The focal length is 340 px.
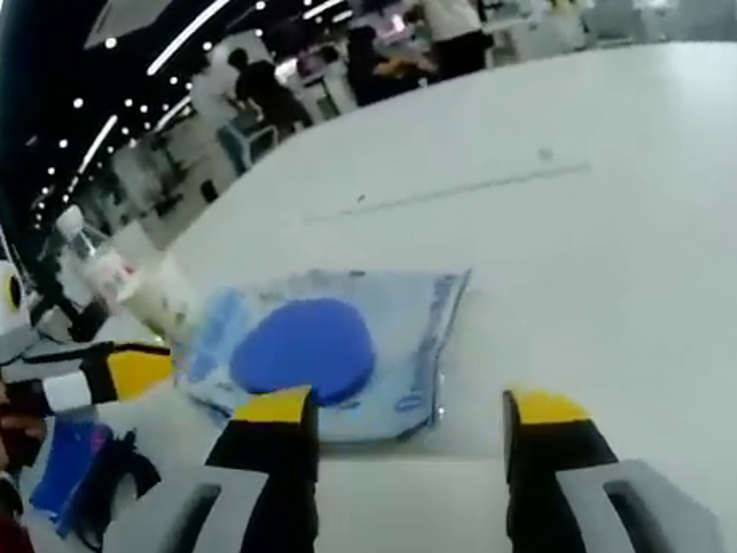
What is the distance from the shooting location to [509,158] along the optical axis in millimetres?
293

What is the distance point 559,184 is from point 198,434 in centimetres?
32.6

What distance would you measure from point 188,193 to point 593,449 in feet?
16.12

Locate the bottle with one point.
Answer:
[97,275]

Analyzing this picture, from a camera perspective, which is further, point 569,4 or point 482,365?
point 569,4

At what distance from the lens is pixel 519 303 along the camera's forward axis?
0.555 ft

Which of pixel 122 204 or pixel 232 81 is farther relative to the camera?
pixel 122 204

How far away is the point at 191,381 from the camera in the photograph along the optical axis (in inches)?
8.92

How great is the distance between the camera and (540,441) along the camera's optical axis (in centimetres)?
7.6

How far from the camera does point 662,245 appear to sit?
0.14m

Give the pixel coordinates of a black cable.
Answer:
[95,500]

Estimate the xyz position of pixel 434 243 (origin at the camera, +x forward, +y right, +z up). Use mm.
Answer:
(245, 48, 24)

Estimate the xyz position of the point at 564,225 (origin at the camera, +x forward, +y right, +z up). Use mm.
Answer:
(194, 127, 31)

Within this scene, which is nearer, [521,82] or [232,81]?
[521,82]

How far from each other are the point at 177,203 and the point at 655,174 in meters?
4.92

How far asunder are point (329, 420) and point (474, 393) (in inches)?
2.84

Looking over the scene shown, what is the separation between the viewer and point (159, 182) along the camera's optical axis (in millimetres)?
3957

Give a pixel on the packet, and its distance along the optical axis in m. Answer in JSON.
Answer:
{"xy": [313, 348], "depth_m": 0.199}

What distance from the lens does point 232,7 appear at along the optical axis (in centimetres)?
338.0

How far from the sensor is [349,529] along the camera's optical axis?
118 mm
